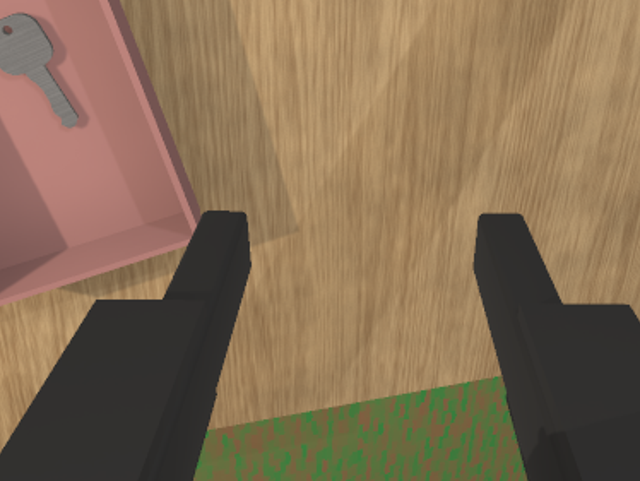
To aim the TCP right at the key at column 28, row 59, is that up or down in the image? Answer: Up.
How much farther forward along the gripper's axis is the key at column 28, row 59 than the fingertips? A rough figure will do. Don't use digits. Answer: Twelve centimetres.
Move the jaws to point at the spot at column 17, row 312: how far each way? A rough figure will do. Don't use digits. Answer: Eighteen centimetres to the left and twelve centimetres down.
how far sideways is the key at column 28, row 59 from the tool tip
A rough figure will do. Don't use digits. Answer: Fifteen centimetres to the left.
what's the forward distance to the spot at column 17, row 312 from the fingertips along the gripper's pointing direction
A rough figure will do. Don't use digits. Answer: Eleven centimetres.
